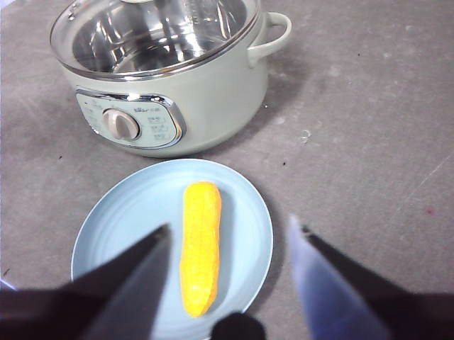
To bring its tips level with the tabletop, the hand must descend 18.8 cm.
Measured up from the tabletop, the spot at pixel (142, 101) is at 11.1 cm.
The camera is 31.0 cm above the tabletop.
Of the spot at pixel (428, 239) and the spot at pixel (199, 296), the spot at pixel (199, 296) is higher.
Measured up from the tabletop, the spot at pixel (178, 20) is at 7.8 cm.
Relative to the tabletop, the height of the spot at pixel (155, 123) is 8.4 cm.
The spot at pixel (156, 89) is 11.9 cm above the tabletop.
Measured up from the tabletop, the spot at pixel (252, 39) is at 12.2 cm.
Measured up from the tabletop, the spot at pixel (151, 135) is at 6.8 cm.
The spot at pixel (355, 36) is 0.0 cm above the tabletop.
